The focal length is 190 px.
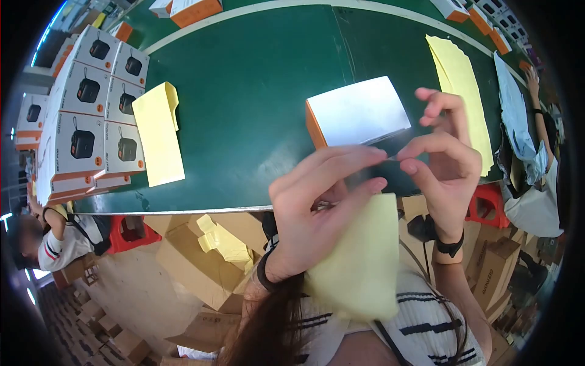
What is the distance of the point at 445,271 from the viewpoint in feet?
0.72

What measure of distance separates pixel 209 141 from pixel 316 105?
20.6 cm

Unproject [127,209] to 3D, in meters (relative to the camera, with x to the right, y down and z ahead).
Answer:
(-0.387, 0.055, 0.335)

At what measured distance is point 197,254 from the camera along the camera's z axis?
1.10m

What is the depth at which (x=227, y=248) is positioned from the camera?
1.10m

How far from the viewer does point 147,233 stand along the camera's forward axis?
3.508ft

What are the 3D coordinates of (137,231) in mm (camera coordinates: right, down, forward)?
(-1348, 407, 1283)

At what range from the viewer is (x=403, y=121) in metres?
0.16

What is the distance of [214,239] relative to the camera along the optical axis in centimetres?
109.2

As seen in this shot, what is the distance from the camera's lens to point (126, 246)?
0.90 meters

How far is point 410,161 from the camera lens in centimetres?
11.7

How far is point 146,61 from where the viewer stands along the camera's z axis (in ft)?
0.90

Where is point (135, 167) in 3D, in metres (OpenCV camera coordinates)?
(-0.301, -0.038, 0.286)
